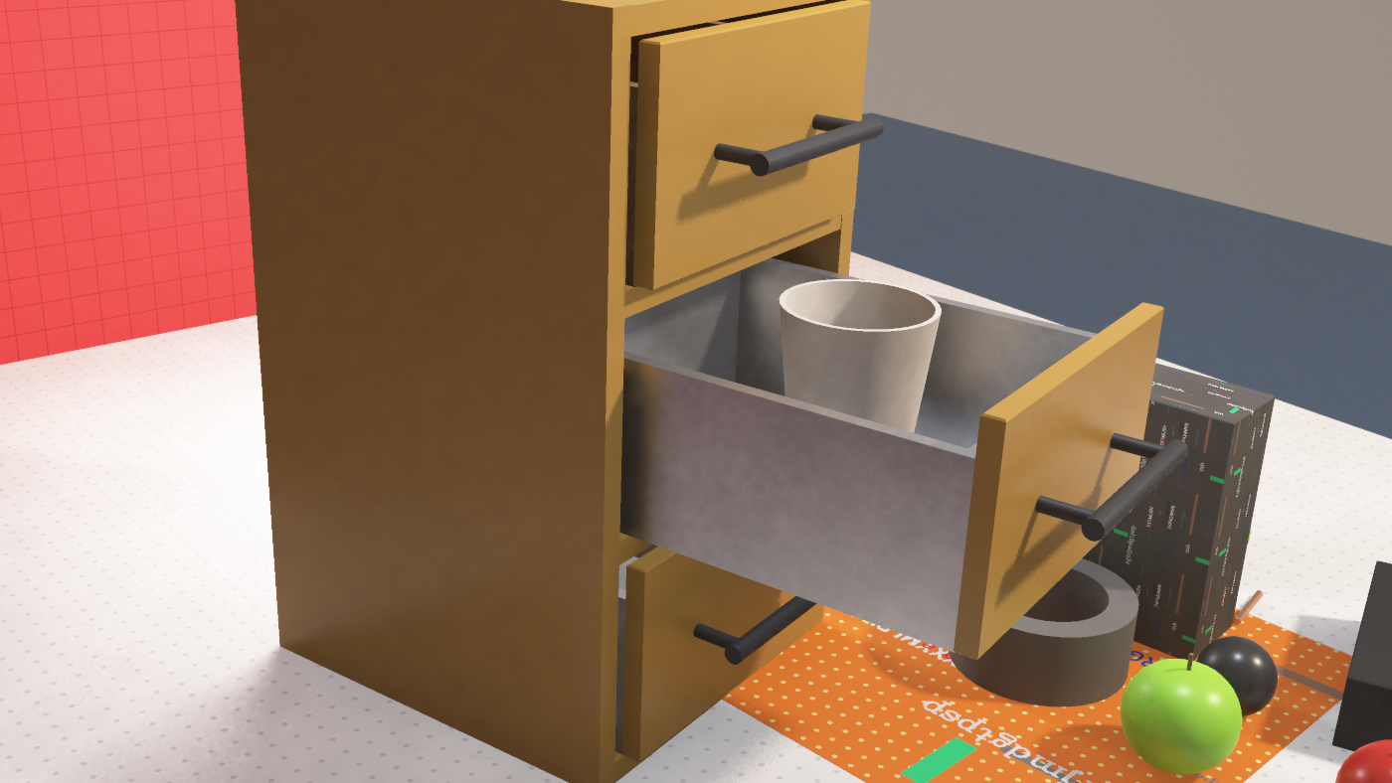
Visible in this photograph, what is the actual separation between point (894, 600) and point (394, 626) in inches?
12.69

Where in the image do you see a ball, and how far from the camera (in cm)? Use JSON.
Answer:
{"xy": [1243, 670], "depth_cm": 91.8}

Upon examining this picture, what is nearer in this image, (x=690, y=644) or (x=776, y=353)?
(x=690, y=644)

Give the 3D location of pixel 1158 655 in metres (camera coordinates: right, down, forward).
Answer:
(0.295, 0.168, 1.005)

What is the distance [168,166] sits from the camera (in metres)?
1.43

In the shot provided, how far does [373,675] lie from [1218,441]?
522 mm

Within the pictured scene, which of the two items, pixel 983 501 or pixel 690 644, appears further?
pixel 690 644

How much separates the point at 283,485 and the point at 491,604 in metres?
0.16

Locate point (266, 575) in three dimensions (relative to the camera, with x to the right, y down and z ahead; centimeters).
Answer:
(-28.8, 12.4, 105.8)

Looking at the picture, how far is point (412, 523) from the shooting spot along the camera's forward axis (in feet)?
2.85

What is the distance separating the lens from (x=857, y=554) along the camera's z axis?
0.73 m

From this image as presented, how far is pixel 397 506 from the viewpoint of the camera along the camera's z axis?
34.36 inches

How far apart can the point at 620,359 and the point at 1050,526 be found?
0.22m

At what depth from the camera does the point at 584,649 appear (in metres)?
0.82

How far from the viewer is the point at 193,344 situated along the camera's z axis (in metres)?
1.46

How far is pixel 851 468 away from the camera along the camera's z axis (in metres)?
0.72

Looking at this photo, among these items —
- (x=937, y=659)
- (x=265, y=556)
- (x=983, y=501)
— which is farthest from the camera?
(x=265, y=556)

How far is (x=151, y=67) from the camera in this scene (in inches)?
54.96
